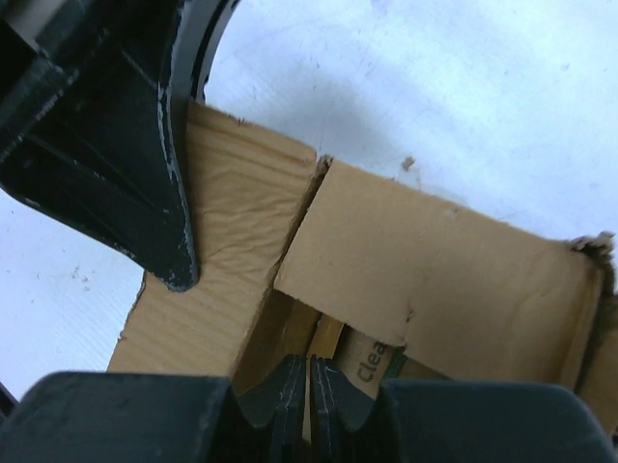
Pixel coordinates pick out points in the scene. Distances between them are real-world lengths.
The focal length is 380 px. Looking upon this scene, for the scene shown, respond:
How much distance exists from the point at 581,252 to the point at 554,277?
0.014m

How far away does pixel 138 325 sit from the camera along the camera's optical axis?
157 millimetres

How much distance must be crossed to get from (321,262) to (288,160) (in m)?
0.039

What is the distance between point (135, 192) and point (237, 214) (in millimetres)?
36

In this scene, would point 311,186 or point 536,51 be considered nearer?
point 311,186

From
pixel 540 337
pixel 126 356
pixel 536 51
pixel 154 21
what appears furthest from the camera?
pixel 536 51

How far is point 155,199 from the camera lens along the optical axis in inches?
5.06

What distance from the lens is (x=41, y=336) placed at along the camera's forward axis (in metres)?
0.309

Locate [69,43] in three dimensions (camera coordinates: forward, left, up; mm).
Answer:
(89, 57, 44)

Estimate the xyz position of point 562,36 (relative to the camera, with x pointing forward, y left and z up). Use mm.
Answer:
(245, -167, 127)

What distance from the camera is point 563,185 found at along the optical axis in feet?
0.820

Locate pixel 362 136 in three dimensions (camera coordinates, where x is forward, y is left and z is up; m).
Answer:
(0.266, -0.039, 0.066)

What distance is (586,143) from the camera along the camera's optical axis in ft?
0.809

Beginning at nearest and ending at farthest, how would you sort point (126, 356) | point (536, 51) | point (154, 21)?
point (154, 21) < point (126, 356) < point (536, 51)

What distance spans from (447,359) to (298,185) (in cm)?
8.3

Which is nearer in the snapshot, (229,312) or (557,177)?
(229,312)

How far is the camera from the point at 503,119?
25.3 centimetres

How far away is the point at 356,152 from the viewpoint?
0.267 metres

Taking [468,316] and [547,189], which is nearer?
[468,316]

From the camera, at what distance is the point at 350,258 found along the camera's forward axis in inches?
5.55

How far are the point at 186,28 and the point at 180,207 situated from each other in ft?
0.185

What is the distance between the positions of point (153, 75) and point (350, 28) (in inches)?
7.85

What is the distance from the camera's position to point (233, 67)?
0.907 ft
